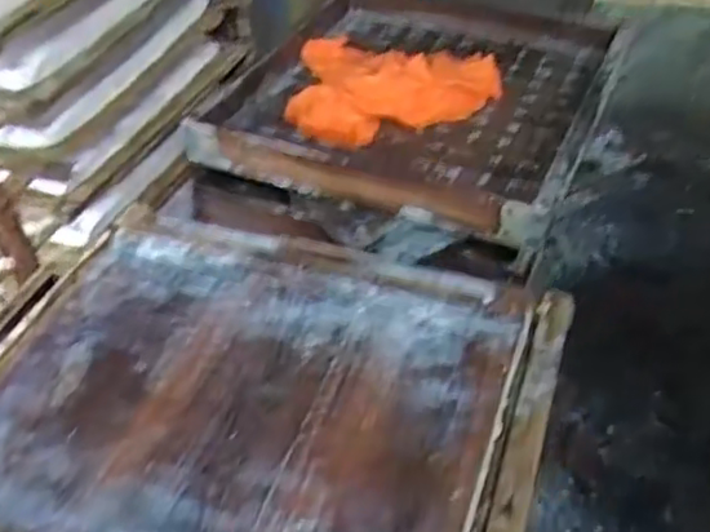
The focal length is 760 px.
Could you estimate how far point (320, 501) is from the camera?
2.121ft

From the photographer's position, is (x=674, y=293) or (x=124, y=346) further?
(x=674, y=293)

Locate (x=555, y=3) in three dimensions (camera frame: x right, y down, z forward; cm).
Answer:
(59.0, -77.3, 223.4)

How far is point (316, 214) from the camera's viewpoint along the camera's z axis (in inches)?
43.84

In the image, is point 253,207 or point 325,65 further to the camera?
point 325,65

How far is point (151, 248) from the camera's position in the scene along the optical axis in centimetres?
91.0

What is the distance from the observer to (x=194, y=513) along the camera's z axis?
25.56 inches

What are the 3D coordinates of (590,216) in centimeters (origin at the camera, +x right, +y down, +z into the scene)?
(69.0, -14.6, 222.3)

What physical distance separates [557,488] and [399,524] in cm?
108.3

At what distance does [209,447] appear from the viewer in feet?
2.289

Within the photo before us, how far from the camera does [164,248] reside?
908 mm

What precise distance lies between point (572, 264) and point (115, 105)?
132.6cm

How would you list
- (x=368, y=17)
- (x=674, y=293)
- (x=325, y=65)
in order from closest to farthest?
(x=325, y=65) < (x=368, y=17) < (x=674, y=293)

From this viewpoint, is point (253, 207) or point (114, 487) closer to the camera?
point (114, 487)

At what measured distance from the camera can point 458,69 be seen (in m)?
1.220

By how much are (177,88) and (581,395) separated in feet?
3.703

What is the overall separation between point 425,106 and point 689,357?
103.1cm

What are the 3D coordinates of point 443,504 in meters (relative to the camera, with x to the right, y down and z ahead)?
(0.074, 0.200, 0.637)

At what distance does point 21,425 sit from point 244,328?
23.4 centimetres

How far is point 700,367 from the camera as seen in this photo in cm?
176.5

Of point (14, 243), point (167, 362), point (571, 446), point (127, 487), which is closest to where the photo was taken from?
point (127, 487)

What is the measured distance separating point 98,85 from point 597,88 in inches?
31.30

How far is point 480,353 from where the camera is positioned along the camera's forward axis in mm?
754
